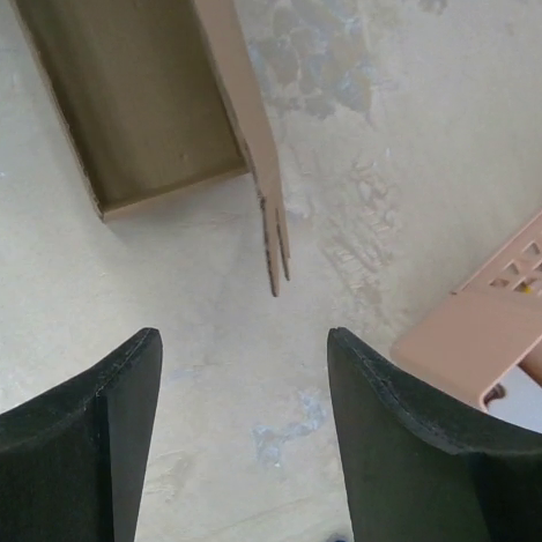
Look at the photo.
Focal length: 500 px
The side of the gripper that the cardboard @ (148, 74) is on is the left.
The approach depth from the fingertips to the cardboard @ (148, 74) is about 0.18 m.
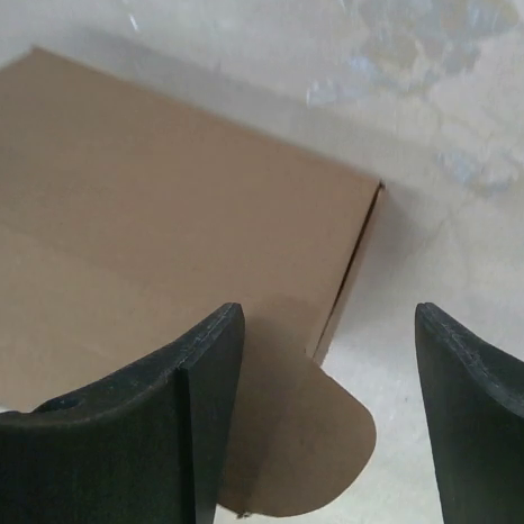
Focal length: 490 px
The side of the gripper that the cardboard @ (70, 209) is on is the left.
The approach depth from the fingertips to the cardboard @ (70, 209) is about 0.04 m.
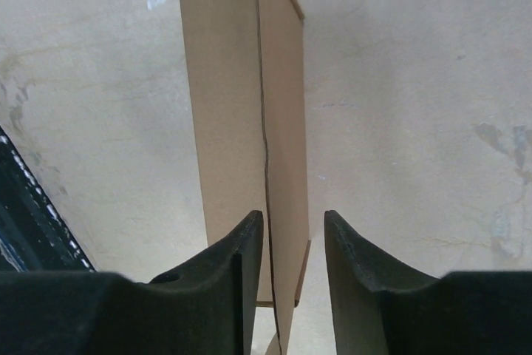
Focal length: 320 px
The side of the gripper that the cardboard @ (243, 44) is on is the left.
The approach depth from the fingertips to the cardboard @ (243, 44) is about 0.06 m.
